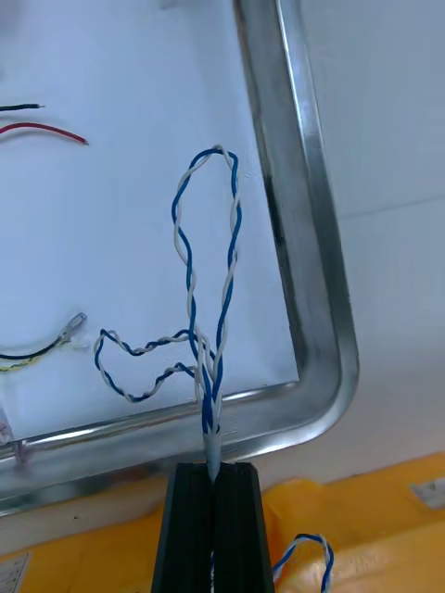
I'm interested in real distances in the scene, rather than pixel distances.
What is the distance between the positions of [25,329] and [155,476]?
0.10m

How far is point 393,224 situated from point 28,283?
0.21 meters

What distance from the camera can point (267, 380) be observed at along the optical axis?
216 millimetres

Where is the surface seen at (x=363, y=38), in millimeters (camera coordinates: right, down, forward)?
(83, -144, 202)

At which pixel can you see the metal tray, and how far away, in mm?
(311, 184), 175 mm

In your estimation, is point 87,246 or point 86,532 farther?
point 86,532

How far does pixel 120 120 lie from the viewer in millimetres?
192

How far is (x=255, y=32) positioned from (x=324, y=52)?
0.139ft

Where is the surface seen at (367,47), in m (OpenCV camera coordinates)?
(0.086, -0.139, 0.202)

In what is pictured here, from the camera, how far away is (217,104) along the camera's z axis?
0.20m

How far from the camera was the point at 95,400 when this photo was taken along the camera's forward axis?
0.21 metres

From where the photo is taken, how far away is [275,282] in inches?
8.27

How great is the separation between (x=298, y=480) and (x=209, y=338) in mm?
108

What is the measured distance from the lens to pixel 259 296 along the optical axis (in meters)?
0.21

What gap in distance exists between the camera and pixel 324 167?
0.573 feet

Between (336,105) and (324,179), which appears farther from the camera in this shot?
(336,105)

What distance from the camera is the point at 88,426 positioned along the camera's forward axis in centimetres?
20.8
